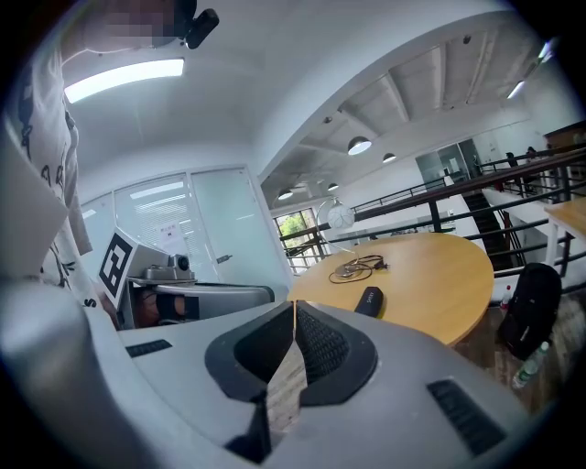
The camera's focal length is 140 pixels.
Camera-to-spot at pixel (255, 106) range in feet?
about 6.2 feet
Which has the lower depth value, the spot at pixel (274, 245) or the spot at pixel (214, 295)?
the spot at pixel (214, 295)
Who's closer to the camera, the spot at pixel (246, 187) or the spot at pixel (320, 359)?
the spot at pixel (320, 359)
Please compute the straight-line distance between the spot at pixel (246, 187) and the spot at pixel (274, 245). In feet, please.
about 3.4 feet
